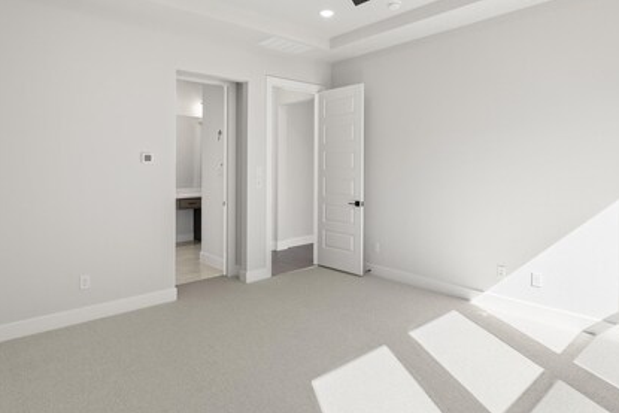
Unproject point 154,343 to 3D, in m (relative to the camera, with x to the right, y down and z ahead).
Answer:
(-1.18, 1.05, 3.38)

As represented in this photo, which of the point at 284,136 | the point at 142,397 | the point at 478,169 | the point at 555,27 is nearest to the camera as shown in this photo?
the point at 142,397

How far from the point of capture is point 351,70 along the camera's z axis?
17.8 ft

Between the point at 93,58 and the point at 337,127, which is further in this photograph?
the point at 337,127

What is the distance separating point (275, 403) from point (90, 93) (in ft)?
9.85

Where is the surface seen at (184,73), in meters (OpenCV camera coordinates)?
(-1.33, -1.43, 4.54)

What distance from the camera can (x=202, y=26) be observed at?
407cm

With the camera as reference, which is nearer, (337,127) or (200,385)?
(200,385)

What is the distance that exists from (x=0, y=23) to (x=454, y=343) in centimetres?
426

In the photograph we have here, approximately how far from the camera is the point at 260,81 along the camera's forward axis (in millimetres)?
4980

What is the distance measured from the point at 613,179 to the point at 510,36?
5.16 ft

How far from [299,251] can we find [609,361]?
4639 millimetres

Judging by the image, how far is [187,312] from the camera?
406 centimetres

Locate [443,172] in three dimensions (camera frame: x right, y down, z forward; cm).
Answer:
(145, -38, 447)

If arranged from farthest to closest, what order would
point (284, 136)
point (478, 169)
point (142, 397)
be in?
point (284, 136)
point (478, 169)
point (142, 397)

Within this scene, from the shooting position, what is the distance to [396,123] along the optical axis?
493cm

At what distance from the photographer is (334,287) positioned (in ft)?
15.8

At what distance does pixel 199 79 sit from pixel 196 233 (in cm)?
340

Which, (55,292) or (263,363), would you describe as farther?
(55,292)

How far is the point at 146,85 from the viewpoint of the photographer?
4.07 metres

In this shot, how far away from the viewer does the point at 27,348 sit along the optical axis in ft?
10.9

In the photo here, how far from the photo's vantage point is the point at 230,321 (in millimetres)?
3816

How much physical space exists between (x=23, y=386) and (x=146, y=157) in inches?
83.1
